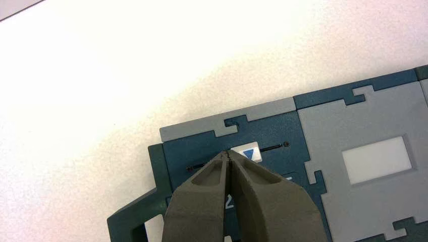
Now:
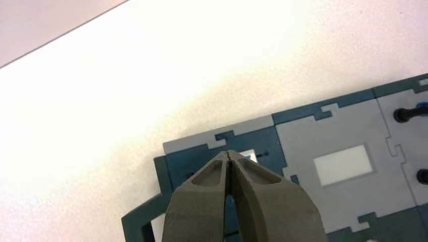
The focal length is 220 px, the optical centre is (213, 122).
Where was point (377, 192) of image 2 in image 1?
[417, 193]
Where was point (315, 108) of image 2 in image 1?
[346, 90]
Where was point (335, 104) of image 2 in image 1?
[370, 87]
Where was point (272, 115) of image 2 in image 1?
[294, 98]
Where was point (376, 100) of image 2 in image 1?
[420, 82]
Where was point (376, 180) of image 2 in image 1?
[416, 179]
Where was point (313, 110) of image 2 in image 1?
[343, 93]
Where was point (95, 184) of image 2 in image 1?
[81, 175]
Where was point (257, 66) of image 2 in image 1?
[270, 44]
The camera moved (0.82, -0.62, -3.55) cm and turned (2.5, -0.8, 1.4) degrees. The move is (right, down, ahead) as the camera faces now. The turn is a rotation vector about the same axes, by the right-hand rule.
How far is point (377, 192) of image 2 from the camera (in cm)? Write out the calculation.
Match in image 1: (417, 193)
Lens distortion: small
Corrected for the turn = (417, 193) rotated by (-2.5, 0.8, -1.4) degrees = (428, 200)
Parallax in x = 428 − 377 = 51 px
Pixels from centre = 428 − 213 = 215 px
Depth = (focal length × move right − pixels from centre × move ahead) / parallax = (220 × 0.82 − 215 × (-3.55)) / 51 = (180.4 − (-763.25)) / 51 = 943.65 / 51 = 18.5 cm
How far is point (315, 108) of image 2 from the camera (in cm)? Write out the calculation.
Match in image 1: (346, 90)
Lens distortion: small
Corrected for the turn = (346, 90) rotated by (-2.5, 0.8, -1.4) degrees = (349, 96)
Parallax in x = 349 − 315 = 34 px
Pixels from centre = 349 − 213 = 136 px
Depth = (focal length × move right − pixels from centre × move ahead) / parallax = (220 × 0.82 − 136 × (-3.55)) / 34 = (180.4 − (-482.8)) / 34 = 663.2 / 34 = 19.5 cm
